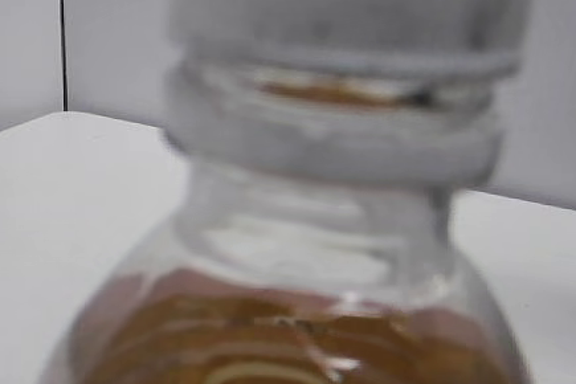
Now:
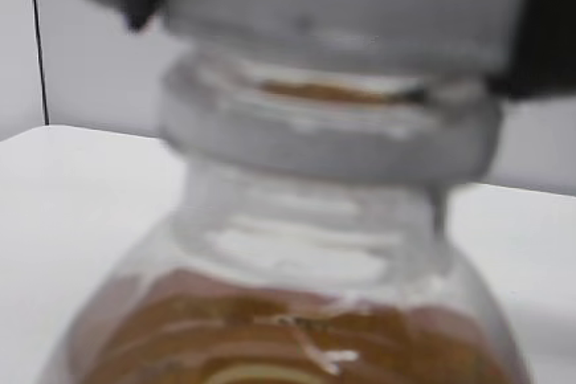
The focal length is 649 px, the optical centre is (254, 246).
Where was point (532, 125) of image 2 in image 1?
[550, 137]
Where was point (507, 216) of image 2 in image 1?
[520, 227]
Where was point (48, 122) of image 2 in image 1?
[66, 108]
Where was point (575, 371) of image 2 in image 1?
out of view
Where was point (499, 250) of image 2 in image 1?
[510, 260]
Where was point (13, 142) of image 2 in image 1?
[31, 126]
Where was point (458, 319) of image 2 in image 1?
[467, 326]
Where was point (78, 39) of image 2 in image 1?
[101, 27]
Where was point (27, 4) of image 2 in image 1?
out of view
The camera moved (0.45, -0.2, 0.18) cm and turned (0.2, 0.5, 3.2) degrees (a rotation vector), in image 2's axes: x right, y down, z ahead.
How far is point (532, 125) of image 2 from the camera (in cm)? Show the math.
Same point in image 1: (550, 137)
Lens distortion: small
With the camera's turn undone = (550, 137) rotated by (-0.2, -0.5, -3.2) degrees = (537, 124)
Parallax in x = 537 - 532 = 5 px, too small to triangulate
Estimated depth ≈ 59.2 cm
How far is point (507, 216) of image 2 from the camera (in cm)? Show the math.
Same point in image 1: (520, 227)
Lens distortion: small
With the camera's turn undone = (520, 227) rotated by (-0.2, -0.5, -3.2) degrees = (512, 215)
Parallax in x = 512 - 507 = 5 px, too small to triangulate
Estimated depth ≈ 54.9 cm
